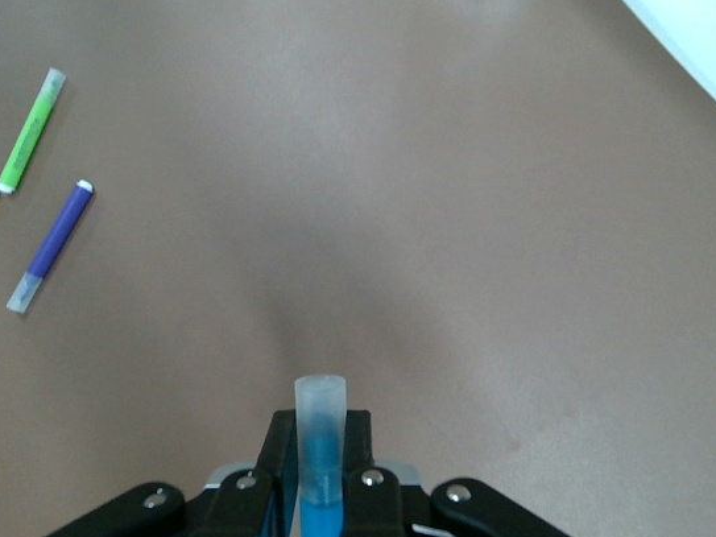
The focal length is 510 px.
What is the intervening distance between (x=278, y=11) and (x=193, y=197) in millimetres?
200

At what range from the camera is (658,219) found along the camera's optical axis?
1.265 ft

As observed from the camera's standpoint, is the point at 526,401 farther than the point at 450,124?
No

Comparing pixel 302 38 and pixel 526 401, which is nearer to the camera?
pixel 526 401

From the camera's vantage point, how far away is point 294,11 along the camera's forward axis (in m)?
0.481

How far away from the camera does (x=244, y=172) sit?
0.454 meters

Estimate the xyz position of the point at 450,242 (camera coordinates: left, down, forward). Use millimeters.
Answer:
(-74, -21, 409)

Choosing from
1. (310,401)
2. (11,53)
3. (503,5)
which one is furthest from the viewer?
(11,53)

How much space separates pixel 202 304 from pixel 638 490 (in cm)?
35.6

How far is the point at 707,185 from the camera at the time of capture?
38.4 cm

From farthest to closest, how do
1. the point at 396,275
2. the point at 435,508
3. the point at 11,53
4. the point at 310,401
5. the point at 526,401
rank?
1. the point at 11,53
2. the point at 396,275
3. the point at 526,401
4. the point at 310,401
5. the point at 435,508

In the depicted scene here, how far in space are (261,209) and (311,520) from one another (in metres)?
0.328

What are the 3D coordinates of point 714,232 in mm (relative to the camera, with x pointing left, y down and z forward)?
(-265, -27, 377)

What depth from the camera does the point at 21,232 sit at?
48.1cm

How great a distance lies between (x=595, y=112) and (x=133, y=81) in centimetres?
42.8

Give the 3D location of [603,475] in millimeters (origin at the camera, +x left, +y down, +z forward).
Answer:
(-171, 144, 358)

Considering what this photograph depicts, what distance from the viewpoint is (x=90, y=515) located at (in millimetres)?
106

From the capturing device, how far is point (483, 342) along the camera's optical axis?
1.278 feet

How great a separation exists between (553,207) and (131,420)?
0.385 metres

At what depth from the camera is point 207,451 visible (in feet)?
1.338

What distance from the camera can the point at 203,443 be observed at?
0.410 m

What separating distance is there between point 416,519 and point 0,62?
2.095 feet

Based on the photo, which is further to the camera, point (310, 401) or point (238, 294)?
point (238, 294)
